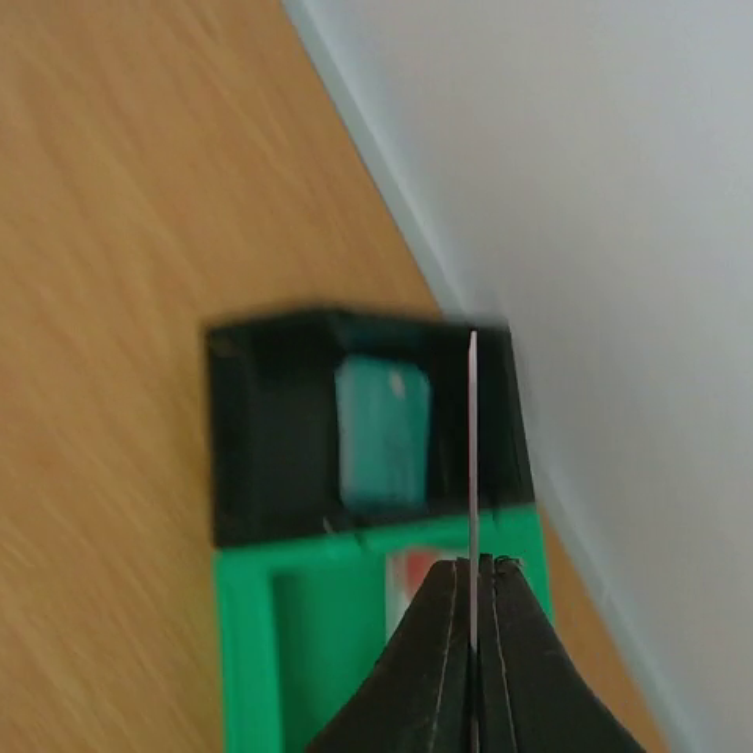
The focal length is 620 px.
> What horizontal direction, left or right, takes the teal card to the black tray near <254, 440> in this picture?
left
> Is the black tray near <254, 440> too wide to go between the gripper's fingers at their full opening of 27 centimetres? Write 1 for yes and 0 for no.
0
